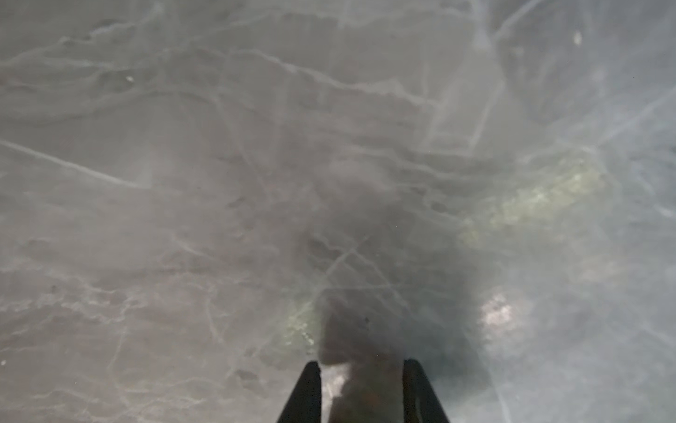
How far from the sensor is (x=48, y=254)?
0.12m

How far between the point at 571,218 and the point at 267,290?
0.308ft

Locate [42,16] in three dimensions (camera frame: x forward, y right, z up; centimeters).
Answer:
(10.4, -9.1, 5.7)

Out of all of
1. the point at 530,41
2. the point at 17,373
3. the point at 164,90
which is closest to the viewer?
the point at 530,41

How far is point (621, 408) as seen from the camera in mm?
90

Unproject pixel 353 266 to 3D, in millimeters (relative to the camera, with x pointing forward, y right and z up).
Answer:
(98, 5, -16)

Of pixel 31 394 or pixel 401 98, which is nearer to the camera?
pixel 401 98

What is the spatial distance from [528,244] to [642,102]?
4.5 cm

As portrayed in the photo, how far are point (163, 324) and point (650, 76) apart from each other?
0.16 m

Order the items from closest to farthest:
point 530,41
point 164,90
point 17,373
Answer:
point 530,41 → point 164,90 → point 17,373

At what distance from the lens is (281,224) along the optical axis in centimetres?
10.1

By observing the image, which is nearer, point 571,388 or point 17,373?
point 571,388

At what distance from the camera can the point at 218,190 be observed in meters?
0.10

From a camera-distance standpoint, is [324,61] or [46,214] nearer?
[324,61]

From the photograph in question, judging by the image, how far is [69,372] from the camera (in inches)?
5.03

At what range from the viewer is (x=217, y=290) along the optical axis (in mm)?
109

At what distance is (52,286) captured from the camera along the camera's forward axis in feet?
0.40

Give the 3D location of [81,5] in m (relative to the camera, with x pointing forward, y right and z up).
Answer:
(0.101, -0.078, 0.059)

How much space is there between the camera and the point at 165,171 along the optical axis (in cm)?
10.5

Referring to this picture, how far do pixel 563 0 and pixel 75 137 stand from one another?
150mm

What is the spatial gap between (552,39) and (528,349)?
0.08 meters

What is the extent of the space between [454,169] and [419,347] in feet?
0.17

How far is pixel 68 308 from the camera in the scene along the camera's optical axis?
0.12m
